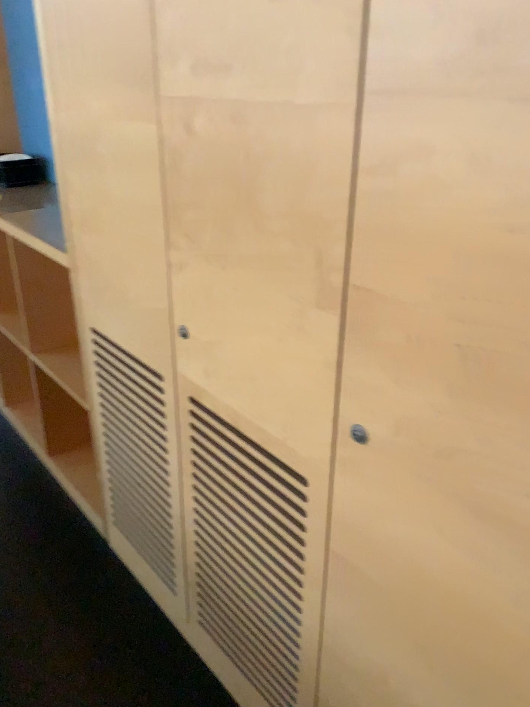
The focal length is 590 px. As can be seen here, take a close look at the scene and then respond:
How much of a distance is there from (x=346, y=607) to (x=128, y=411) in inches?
35.6

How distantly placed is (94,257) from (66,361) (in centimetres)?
84

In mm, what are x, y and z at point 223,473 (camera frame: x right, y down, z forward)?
(-98, 281, 1399)

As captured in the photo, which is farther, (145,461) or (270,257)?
(145,461)

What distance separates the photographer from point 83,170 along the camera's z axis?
5.14 feet

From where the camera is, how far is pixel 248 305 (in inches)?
43.5

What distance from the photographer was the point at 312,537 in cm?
118

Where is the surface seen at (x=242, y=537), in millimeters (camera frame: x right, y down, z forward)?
(-52, 433, 1404)

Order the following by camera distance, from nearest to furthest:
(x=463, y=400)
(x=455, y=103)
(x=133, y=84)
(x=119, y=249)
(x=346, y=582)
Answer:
(x=455, y=103), (x=463, y=400), (x=346, y=582), (x=133, y=84), (x=119, y=249)

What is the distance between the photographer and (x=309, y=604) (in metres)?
1.25

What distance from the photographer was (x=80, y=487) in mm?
2402

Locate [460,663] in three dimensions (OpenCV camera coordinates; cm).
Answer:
(30, 48, 92)

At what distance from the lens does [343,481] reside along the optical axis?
3.33 feet

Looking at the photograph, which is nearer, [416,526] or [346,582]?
[416,526]

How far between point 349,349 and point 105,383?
113cm

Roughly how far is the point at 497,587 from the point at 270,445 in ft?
1.54

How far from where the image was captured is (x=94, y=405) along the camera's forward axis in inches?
77.3

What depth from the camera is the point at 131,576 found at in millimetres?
2022

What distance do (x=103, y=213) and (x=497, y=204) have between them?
1.11 m

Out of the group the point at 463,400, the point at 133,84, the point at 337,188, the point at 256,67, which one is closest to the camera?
the point at 463,400

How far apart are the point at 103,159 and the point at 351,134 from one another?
846 mm

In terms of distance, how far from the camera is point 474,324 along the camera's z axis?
2.43 ft

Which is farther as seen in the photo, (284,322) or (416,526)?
(284,322)
